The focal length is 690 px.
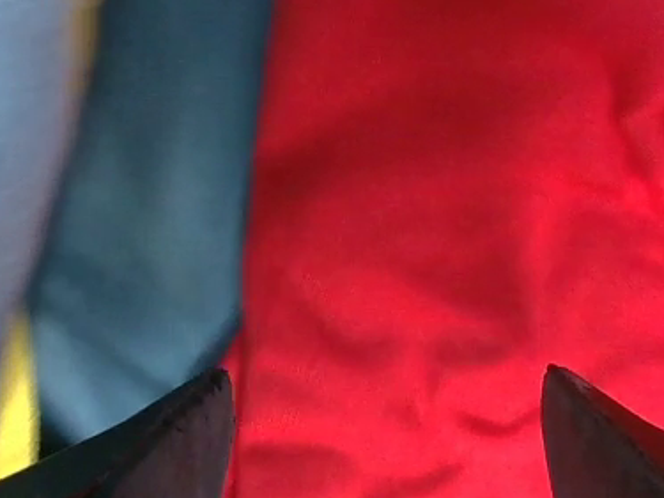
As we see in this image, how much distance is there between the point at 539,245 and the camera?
0.477 ft

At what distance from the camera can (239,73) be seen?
132 millimetres

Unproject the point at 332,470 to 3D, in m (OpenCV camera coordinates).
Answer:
(0.000, 0.054, 0.165)

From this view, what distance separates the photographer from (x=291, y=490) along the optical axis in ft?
0.55

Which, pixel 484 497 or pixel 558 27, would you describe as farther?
pixel 484 497

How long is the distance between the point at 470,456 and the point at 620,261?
0.06 m

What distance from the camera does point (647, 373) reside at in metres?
0.15

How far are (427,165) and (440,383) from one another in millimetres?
52

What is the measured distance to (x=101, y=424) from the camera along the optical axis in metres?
0.17

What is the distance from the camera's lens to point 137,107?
0.443 ft

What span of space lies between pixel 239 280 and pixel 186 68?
0.149 feet

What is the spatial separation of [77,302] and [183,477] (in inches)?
2.22

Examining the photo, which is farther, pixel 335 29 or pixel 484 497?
pixel 484 497

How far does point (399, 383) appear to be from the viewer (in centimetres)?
15.8

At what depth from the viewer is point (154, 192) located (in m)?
0.14

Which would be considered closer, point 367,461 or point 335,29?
point 335,29

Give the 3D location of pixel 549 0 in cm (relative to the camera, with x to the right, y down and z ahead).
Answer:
(3.9, -4.4, 12.3)

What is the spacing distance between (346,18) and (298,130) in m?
0.02

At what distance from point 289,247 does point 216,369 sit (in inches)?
1.19

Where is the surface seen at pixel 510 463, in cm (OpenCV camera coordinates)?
(4.4, 5.3, 16.4)

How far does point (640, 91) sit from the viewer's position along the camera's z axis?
0.13 m
